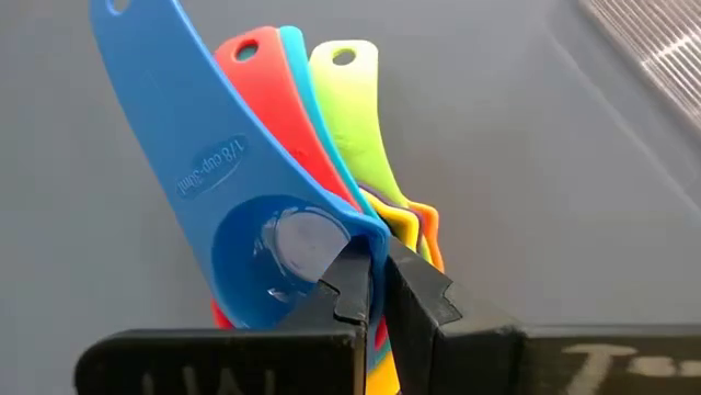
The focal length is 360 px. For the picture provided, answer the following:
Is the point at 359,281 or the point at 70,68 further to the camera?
the point at 70,68

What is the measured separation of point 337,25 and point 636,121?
0.497ft

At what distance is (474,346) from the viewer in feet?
0.142

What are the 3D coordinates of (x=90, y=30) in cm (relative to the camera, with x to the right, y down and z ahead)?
(-15.7, -10.1, 21.3)

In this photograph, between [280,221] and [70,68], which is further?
[70,68]

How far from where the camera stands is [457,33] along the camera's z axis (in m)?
0.178

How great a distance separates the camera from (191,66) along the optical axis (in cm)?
8.9

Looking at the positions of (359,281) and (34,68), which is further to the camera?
(34,68)

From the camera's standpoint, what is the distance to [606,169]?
0.530 ft

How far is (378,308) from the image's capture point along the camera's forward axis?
9.4cm

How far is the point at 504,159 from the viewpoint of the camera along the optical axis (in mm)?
169

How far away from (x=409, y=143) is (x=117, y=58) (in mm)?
123

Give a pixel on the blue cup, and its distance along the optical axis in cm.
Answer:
(219, 198), 9.7 cm

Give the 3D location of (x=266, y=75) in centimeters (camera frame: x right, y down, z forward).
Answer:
(-2.3, -3.4, 10.0)

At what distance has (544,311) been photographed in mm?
161

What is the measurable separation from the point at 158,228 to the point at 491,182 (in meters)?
0.174

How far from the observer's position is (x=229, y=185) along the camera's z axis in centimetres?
9.5

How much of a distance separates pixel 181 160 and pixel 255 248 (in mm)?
34
